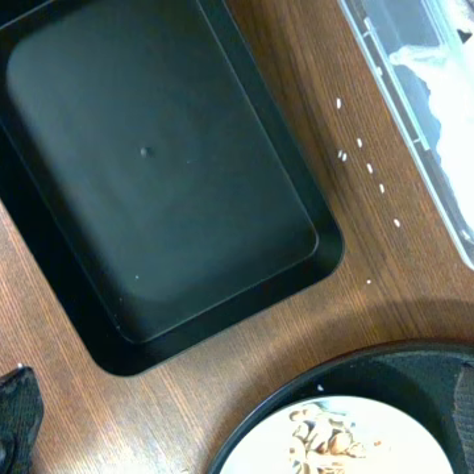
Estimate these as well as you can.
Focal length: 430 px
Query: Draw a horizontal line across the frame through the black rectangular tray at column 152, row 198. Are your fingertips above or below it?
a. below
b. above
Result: a. below
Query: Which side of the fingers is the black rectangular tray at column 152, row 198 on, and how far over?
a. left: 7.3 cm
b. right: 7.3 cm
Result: a. left: 7.3 cm
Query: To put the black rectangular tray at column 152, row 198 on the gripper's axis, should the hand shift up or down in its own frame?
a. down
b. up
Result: a. down
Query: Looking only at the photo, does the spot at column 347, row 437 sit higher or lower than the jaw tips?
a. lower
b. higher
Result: a. lower
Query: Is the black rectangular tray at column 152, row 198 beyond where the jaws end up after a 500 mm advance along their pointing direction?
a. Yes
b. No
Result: b. No
